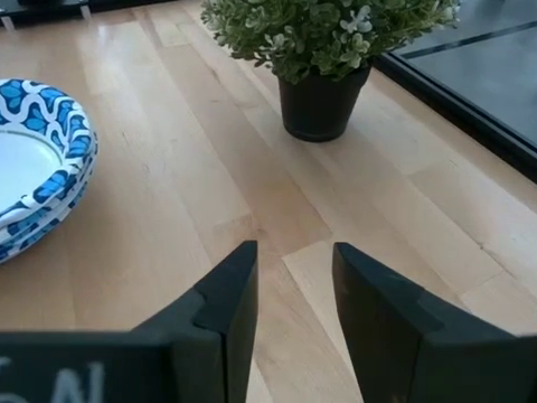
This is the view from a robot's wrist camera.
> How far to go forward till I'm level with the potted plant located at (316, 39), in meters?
Estimated 0.173 m.
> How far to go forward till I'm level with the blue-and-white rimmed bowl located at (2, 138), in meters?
Estimated 0.211 m.
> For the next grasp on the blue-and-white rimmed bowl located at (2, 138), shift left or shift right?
left
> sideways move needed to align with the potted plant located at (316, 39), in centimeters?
2.3 cm to the right, more or less.
